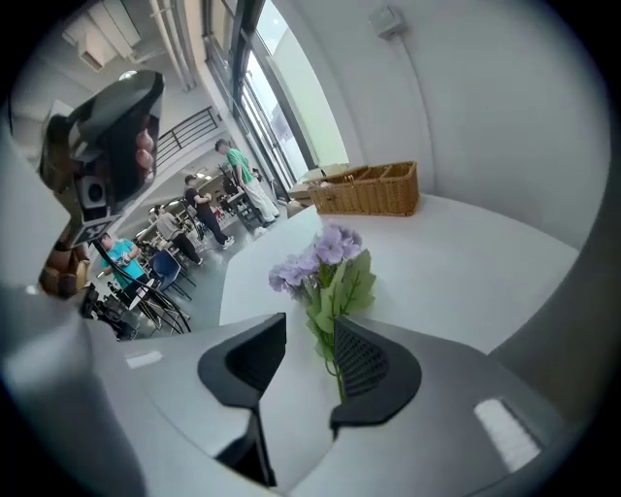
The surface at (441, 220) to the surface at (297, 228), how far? 0.39 m or so.
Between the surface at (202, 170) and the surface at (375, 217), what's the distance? ~5.47 m
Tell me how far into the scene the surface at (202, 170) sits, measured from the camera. 3.76 m or so.
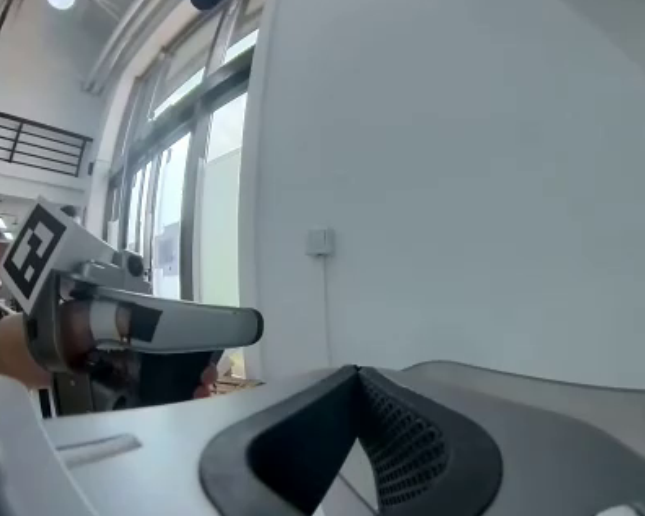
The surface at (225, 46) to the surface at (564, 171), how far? 2.77 m or so.
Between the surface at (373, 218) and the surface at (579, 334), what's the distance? ~0.63 m
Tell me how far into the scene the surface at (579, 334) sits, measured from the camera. 0.39 m or so.
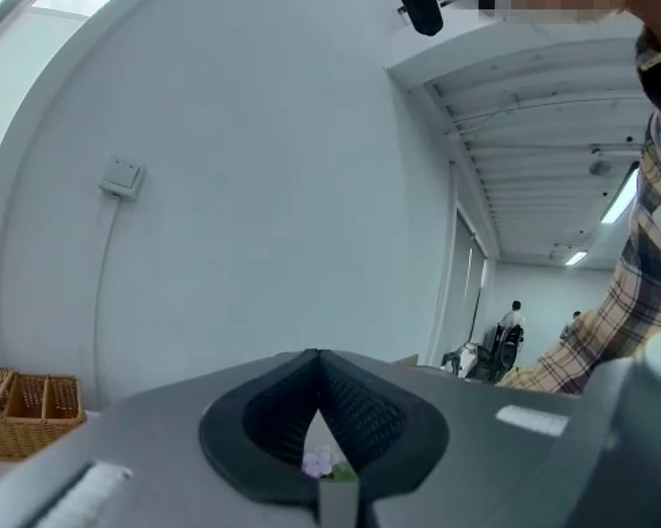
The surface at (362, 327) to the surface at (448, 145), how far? 1.65 m or so.
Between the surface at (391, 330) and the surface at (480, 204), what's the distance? ~2.21 m
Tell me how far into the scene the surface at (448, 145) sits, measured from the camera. 1.46 m or so.
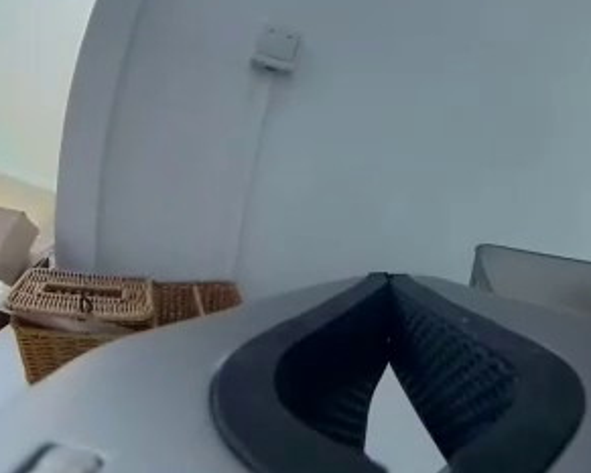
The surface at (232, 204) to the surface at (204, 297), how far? 0.20 m or so.
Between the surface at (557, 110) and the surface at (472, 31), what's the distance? ~0.39 m
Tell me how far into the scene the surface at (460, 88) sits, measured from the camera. 0.58 m or so.
